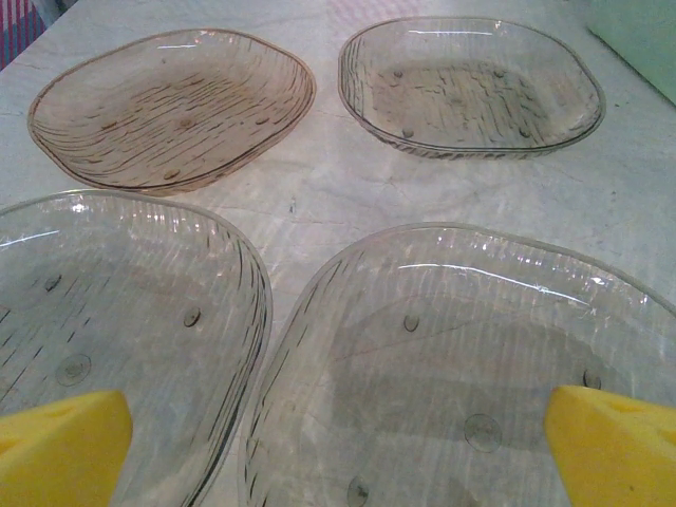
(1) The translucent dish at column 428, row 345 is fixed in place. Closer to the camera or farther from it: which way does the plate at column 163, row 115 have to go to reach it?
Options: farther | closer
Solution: closer
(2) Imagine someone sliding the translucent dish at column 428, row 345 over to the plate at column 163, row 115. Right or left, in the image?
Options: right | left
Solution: left
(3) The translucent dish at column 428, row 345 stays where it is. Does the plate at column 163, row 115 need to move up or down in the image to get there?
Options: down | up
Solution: down
